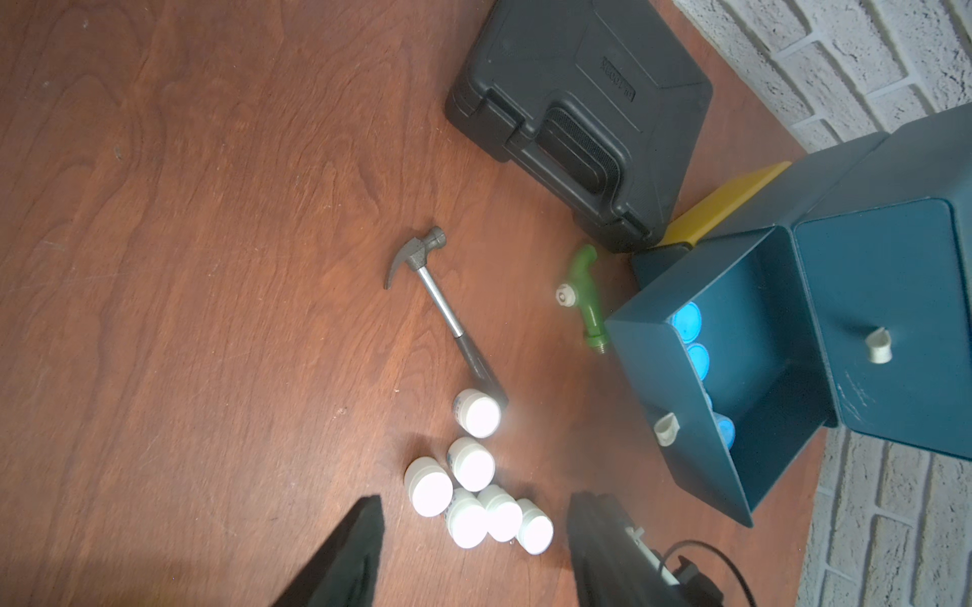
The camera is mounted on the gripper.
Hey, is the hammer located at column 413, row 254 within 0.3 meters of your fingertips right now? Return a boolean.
True
